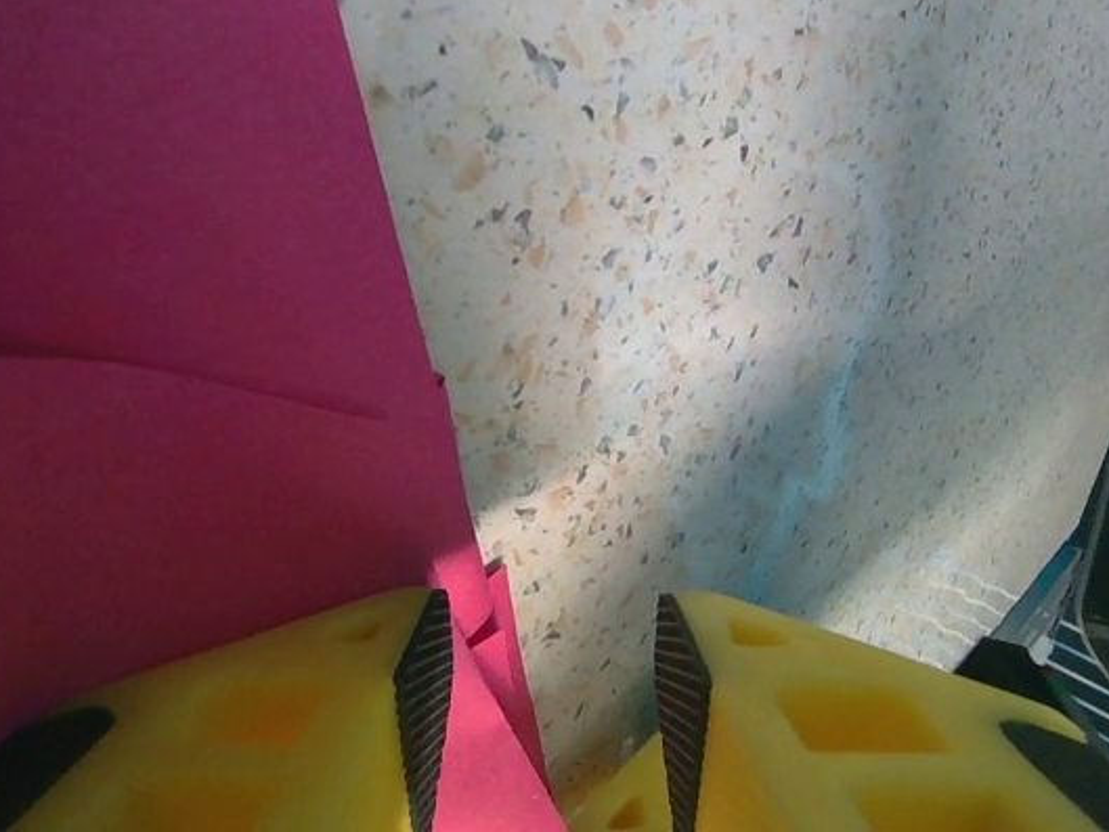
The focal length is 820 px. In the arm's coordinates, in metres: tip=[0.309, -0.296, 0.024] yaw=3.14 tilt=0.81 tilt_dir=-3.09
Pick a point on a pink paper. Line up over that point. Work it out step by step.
Pink paper: pixel (124, 246)
Going straight down, the gripper lands at: (487, 579)
Offset right in the picture ≈ -0.031 m
Offset up in the picture ≈ 0.050 m
Picture right, in the arm's axes = (cos(yaw), sin(yaw)) = (cos(3.14), sin(3.14)) = (-1.000, 0.002)
Picture up, in the arm's axes = (-sin(yaw), cos(yaw)) = (-0.002, -1.000)
Move = offset right · picture right + offset up · picture up = -0.031 · (-1.000, 0.002) + 0.050 · (-0.002, -1.000) = (0.031, -0.050) m
Target = tip + move = (0.309, -0.296) + (0.031, -0.050) = (0.340, -0.346) m
Length of the move = √(0.031² + (-0.050)²) = 0.059 m
Lined up before the move (within 0.02 m)? 0.059 ≥ 0.02, so no
